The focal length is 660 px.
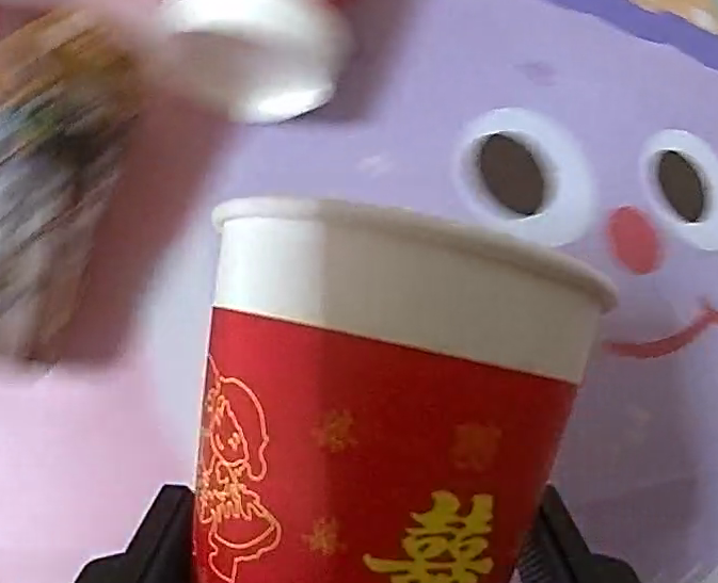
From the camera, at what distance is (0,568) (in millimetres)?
186

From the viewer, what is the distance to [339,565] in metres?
0.082

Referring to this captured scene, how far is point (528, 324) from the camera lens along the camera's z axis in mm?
83

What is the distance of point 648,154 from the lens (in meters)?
0.305

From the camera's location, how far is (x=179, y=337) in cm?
22.5

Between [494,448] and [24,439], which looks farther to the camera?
[24,439]

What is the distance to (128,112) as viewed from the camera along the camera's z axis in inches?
7.42

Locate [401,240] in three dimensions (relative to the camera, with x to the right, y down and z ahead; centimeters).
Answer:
(0.5, -0.6, 7.9)

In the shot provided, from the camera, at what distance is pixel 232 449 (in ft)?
0.291

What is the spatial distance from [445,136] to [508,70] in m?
0.055

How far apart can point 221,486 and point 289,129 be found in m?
0.191

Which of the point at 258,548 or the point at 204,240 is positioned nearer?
the point at 258,548

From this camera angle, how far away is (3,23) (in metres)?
0.156

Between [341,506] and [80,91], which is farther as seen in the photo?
[80,91]

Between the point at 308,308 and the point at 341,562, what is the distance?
0.034m

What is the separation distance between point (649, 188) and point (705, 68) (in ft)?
0.376

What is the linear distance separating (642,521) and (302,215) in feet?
0.777

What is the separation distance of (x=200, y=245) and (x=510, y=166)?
0.450ft

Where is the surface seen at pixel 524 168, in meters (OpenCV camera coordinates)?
(0.073, -0.055, 0.281)

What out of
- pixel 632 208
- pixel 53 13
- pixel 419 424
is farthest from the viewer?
pixel 632 208

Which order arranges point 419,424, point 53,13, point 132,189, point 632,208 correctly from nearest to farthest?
point 419,424 < point 53,13 < point 132,189 < point 632,208

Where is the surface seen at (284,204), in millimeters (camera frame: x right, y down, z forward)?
(-10, -11, 84)

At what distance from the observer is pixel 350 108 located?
267 millimetres
